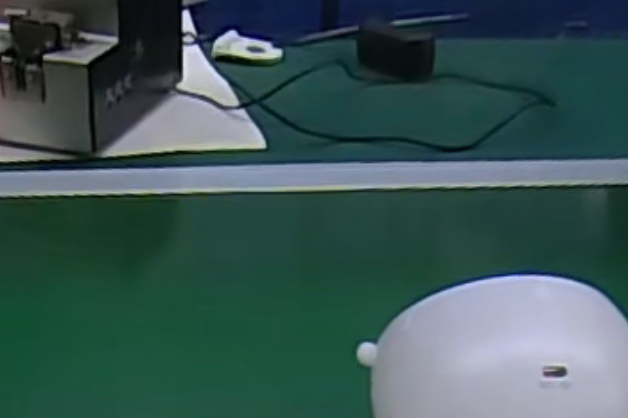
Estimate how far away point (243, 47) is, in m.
1.024
